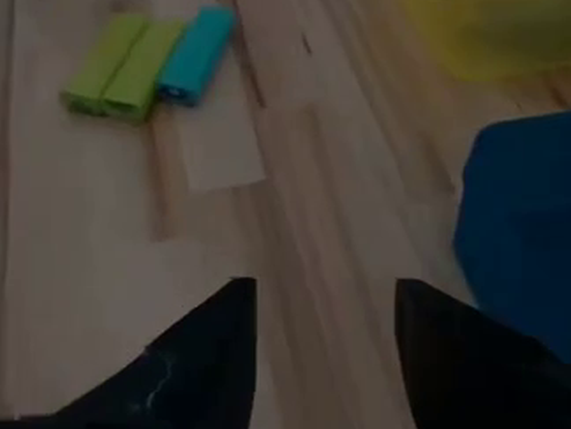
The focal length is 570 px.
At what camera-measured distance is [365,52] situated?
0.365 metres

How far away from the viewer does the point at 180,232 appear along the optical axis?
287 mm

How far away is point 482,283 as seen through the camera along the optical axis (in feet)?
0.885

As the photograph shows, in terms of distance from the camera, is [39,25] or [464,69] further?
[39,25]

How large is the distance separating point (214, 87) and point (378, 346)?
0.596 ft

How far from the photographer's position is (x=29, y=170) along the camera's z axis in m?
0.305

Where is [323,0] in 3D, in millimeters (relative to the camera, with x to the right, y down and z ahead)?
(26, -147, 394)

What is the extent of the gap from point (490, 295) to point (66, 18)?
31.5 centimetres

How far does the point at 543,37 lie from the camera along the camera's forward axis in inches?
13.03

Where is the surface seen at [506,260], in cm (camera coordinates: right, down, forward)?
(10.7, 2.2, 28.0)

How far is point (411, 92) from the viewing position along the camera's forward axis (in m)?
0.346

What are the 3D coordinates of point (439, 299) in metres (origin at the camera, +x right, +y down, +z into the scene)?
(0.025, 0.014, 0.094)

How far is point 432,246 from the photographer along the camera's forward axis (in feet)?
0.940

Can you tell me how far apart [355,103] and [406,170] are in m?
0.055

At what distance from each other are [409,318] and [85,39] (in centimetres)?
33.4

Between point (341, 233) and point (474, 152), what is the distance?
78 mm

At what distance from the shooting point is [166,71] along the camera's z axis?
32.8 cm

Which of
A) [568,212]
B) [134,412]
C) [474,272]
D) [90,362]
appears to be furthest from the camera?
[568,212]

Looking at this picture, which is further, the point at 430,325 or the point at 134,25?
the point at 134,25

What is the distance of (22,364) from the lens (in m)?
0.247

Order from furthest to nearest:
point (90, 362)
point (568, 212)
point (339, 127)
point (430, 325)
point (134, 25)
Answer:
point (134, 25) → point (339, 127) → point (568, 212) → point (90, 362) → point (430, 325)

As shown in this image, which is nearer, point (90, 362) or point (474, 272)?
point (90, 362)

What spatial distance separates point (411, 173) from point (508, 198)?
2.09 inches
